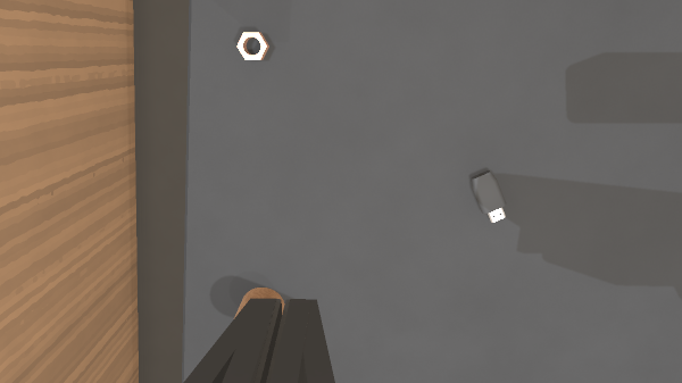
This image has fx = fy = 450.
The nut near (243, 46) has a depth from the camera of 218 millimetres.
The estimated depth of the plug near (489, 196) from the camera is 238 millimetres.
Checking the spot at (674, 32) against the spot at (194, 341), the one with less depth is the spot at (674, 32).
